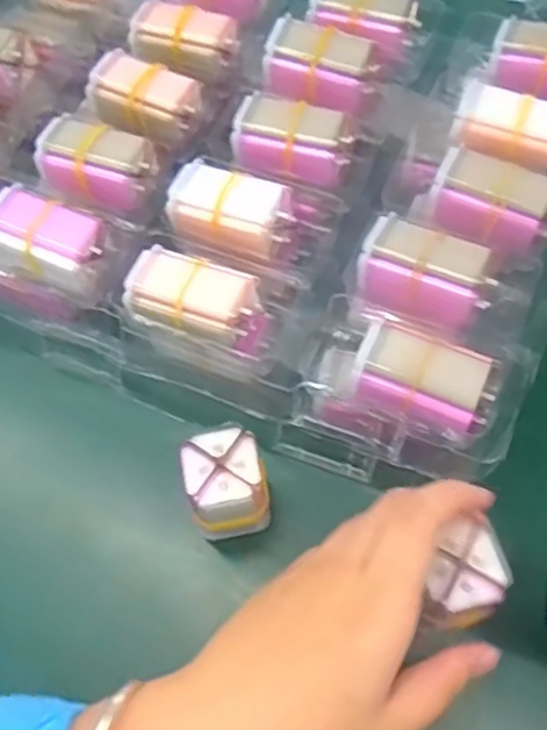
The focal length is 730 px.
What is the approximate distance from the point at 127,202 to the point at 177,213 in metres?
0.033

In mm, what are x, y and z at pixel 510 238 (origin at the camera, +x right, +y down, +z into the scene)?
(116, -62, 361)

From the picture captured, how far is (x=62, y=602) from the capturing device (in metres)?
0.410

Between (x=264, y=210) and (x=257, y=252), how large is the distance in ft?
0.067

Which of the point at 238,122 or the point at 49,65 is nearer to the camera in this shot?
the point at 238,122

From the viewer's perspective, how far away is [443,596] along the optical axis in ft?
0.922

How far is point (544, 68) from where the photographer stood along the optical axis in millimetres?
398

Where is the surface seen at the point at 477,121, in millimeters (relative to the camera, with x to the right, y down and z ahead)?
(105, -125, 380)

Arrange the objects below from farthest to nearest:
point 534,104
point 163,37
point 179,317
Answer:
point 163,37
point 534,104
point 179,317

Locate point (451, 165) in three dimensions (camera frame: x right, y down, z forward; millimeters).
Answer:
(88, -98, 364)

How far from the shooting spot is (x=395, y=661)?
0.857 feet

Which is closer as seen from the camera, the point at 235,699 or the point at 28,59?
the point at 235,699

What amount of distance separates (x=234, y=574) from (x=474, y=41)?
0.328 m

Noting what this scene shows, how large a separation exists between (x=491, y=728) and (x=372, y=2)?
0.419 metres

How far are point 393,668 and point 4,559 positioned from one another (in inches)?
9.99

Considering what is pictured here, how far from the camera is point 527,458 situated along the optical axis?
1.509ft

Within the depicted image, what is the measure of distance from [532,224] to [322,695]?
0.237 m

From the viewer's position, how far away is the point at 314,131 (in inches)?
14.94

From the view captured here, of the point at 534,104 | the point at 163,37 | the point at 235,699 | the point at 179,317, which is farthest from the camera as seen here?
the point at 163,37

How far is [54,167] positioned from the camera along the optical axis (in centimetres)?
38.5

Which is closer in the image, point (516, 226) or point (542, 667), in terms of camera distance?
point (516, 226)

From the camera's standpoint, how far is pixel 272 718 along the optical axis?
247 mm

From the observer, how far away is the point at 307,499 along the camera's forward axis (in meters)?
0.387
